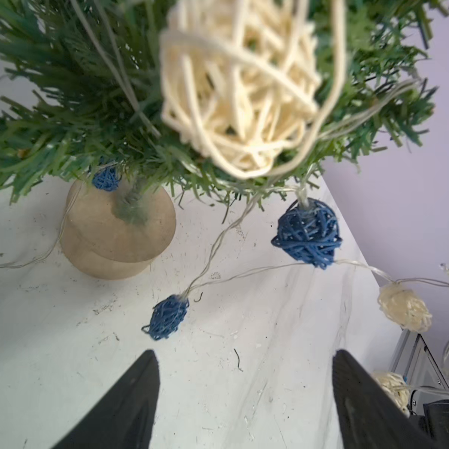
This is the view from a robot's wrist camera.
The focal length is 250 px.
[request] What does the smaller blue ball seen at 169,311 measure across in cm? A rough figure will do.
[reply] Somewhere near 2 cm.
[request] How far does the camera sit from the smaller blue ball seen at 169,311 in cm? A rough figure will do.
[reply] Looks like 19 cm.
